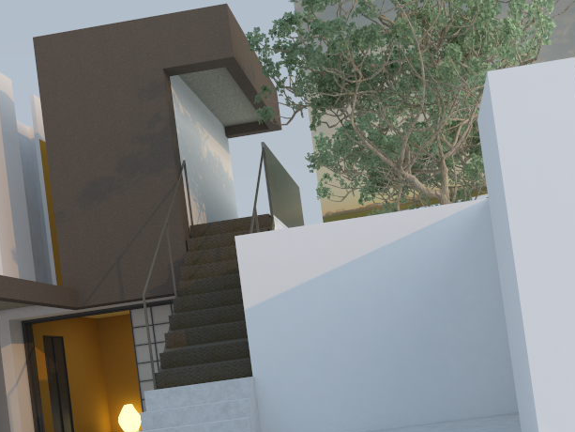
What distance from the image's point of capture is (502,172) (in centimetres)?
463

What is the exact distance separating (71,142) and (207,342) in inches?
152

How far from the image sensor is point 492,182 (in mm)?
5163

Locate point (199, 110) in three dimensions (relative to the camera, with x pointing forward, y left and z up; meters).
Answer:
(13.47, 1.36, 1.62)

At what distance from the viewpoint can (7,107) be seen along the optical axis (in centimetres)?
1318

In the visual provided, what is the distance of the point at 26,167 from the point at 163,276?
527cm

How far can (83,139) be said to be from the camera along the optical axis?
11783 millimetres

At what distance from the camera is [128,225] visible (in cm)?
1148

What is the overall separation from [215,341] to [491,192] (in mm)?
5015

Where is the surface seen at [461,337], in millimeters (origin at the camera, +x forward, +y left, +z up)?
(8413, -1807, -1246)

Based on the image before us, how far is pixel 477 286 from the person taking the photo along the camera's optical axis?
847cm

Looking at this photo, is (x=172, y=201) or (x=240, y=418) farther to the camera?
(x=172, y=201)

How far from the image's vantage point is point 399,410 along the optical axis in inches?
331

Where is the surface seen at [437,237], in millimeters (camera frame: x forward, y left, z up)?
(8629, -1568, -214)

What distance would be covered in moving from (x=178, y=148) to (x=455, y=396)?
18.1ft

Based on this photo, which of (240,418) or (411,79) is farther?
(411,79)

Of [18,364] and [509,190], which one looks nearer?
[509,190]

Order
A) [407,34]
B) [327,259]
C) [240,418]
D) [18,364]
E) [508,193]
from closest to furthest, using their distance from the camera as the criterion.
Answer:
1. [508,193]
2. [240,418]
3. [327,259]
4. [407,34]
5. [18,364]

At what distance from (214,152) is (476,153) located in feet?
19.2

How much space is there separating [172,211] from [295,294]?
320cm

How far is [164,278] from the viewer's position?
11280mm

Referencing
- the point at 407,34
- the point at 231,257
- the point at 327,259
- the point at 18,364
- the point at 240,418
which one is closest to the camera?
the point at 240,418

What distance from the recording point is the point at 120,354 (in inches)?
583
